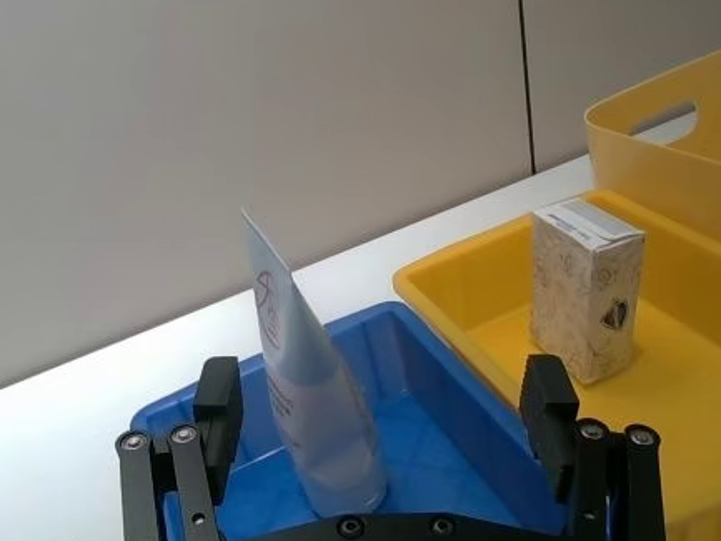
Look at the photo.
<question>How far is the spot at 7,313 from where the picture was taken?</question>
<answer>about 0.479 m</answer>
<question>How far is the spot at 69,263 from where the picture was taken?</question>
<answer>about 0.484 m</answer>
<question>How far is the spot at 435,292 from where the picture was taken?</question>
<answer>about 0.445 m</answer>
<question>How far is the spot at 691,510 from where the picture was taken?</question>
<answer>about 0.252 m</answer>
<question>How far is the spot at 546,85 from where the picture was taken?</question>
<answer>about 0.605 m</answer>
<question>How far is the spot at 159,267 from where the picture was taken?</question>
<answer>about 0.521 m</answer>
